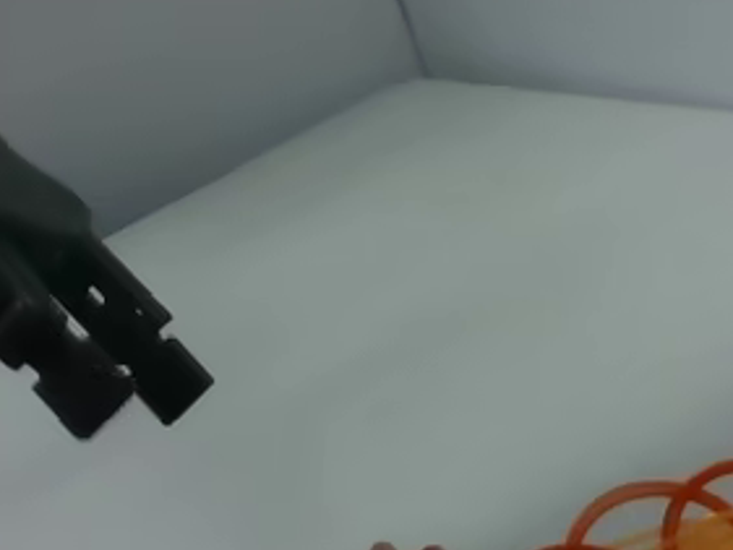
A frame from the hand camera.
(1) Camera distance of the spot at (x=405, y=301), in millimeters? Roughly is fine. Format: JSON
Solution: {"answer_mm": 715}
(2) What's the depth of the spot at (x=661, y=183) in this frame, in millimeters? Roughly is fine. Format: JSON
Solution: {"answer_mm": 727}
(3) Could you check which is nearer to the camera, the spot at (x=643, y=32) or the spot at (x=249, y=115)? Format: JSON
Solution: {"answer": "spot at (x=643, y=32)"}
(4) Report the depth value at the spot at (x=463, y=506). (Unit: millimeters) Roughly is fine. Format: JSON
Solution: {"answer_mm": 527}
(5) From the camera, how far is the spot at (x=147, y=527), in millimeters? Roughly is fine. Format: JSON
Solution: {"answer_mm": 599}
